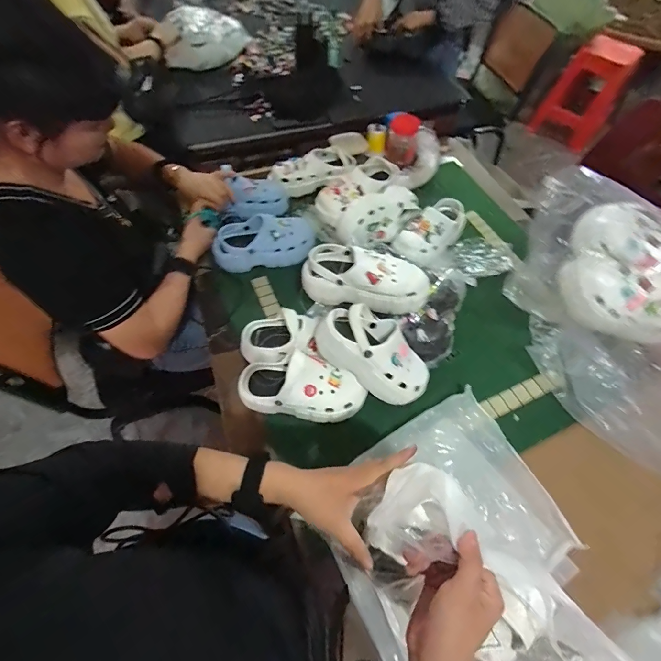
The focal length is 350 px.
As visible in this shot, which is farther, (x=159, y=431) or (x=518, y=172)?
(x=518, y=172)

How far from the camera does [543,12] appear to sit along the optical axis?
176.7 centimetres

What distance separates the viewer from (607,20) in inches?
66.66

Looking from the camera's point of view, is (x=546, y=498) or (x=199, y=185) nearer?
(x=546, y=498)

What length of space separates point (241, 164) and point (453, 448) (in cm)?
96.9

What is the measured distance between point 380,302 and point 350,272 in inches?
3.32

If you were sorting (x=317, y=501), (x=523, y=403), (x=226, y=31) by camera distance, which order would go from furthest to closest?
1. (x=226, y=31)
2. (x=523, y=403)
3. (x=317, y=501)

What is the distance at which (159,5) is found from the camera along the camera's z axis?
143.9 cm

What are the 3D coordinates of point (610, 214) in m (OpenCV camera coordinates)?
(0.486, -0.201, 0.616)

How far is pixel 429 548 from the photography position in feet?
1.108

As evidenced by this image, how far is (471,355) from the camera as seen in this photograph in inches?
38.86

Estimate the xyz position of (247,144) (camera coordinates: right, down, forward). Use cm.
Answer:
(-24.4, -54.4, 103.7)

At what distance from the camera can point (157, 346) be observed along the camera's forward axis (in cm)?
76.7

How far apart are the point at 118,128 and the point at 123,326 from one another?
2.374 ft

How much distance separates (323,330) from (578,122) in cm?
237.3

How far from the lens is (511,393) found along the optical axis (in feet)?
2.455

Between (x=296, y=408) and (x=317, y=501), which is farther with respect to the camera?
(x=296, y=408)

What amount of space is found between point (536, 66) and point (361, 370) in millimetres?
2062

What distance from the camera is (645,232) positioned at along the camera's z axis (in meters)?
0.591

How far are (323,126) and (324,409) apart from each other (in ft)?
2.792

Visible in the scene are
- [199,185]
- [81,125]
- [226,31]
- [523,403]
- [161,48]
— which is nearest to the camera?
[81,125]

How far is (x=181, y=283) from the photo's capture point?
0.761 meters

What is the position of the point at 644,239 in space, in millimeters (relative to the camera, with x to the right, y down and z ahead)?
(516, -149, 582)
